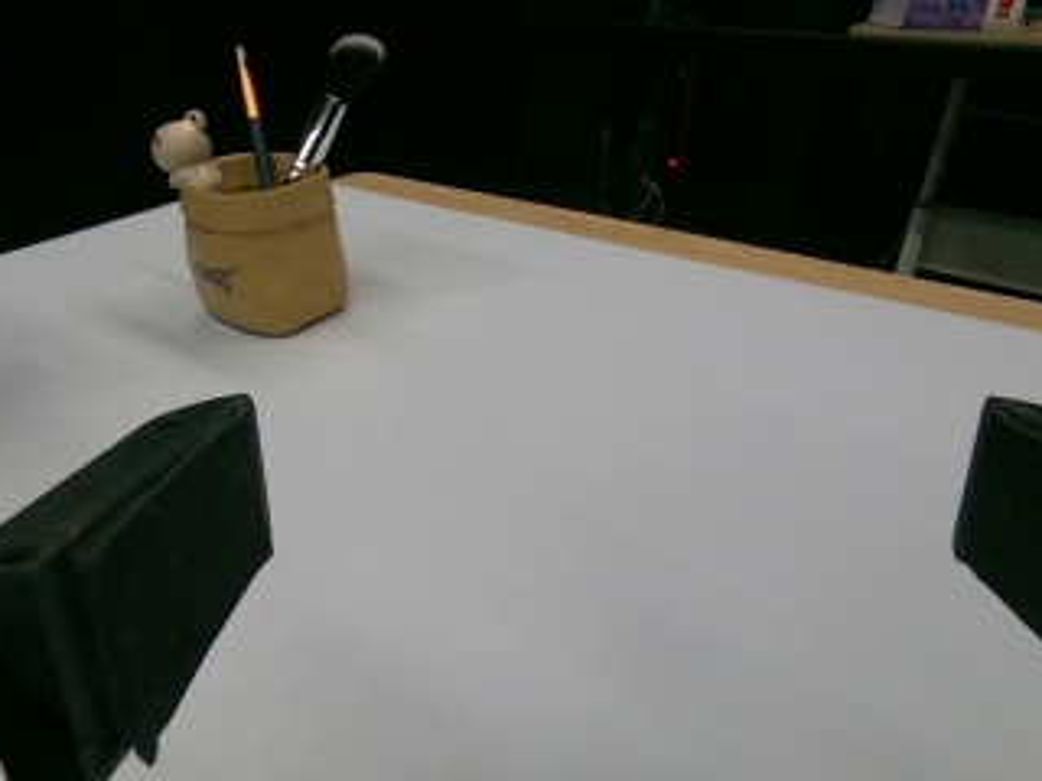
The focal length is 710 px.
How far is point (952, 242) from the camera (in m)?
1.51
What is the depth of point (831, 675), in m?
0.19
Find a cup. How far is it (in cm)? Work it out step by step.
Location: (265, 255)
Opposite edges: (187, 257), (337, 230)
Size in the image = √((337 − 187)² + (257 − 230)²) = 152 px
Real size ≈ 7.9 cm
Depth = focal length × real size / size in the image = 710 × 7.9 / 152 = 36.9 cm
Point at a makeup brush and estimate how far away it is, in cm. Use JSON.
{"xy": [356, 53], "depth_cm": 35.0}
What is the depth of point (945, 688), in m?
0.19
